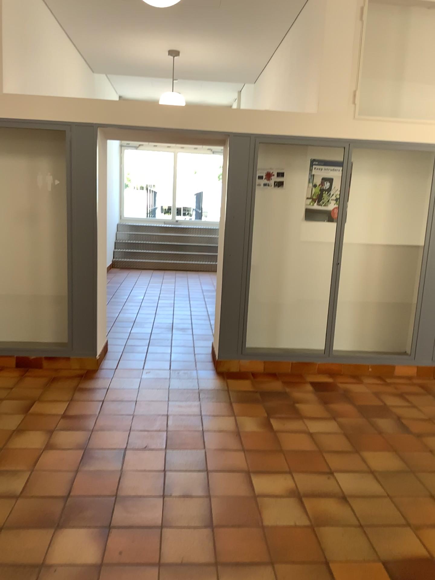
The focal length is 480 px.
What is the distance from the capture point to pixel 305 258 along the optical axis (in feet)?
15.9

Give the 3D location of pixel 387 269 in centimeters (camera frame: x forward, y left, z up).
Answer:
(491, -174, 14)

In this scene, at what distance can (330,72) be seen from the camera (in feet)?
13.8

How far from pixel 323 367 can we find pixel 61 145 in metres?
3.25

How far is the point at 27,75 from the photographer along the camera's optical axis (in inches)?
177

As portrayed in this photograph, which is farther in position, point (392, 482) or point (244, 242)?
point (244, 242)

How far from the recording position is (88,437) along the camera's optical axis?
127 inches

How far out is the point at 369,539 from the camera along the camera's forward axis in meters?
2.38

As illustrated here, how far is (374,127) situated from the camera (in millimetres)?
4332

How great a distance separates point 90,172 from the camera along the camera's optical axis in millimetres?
4133

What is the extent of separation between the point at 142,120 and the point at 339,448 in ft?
10.0

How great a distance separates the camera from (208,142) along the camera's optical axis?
4.48 metres

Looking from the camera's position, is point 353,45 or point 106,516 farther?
point 353,45

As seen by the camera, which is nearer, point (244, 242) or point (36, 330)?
point (244, 242)

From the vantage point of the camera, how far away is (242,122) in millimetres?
4230

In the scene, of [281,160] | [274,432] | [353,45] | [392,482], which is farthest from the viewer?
[281,160]

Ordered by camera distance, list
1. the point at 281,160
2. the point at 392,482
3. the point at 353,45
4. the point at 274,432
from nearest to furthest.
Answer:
the point at 392,482, the point at 274,432, the point at 353,45, the point at 281,160

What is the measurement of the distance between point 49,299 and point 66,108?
178cm

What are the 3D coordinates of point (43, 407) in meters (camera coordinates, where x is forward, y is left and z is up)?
(3.63, 1.31, -0.93)

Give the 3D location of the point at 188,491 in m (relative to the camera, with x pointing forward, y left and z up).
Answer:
(2.68, 0.16, -1.15)

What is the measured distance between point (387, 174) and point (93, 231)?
2899 millimetres

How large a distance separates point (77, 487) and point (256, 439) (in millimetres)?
1232

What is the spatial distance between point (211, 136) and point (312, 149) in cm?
100
